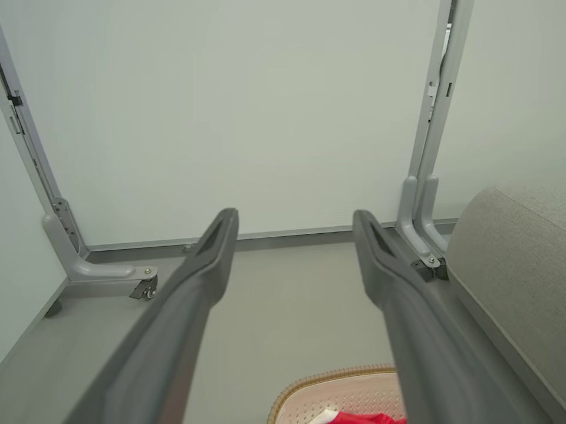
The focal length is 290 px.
Camera distance of the spot at pixel column 352, row 185? Use a full sentence. The estimated depth of the spot at pixel column 352, row 185 from the camera is 0.830 m.
0.35 m: is the spot at pixel column 250, row 174 farther than that from the camera? yes
What distance separates the spot at pixel column 551, row 126 from the camera? Use a full sentence. The camera is separated from the spot at pixel column 551, row 126 by 0.810 m.
The spot at pixel column 339, row 256 and the spot at pixel column 530, row 359: which one is nearer to the camera? Use a full sentence. Looking at the spot at pixel column 339, row 256 and the spot at pixel column 530, row 359, the camera sits closer to the spot at pixel column 530, row 359.
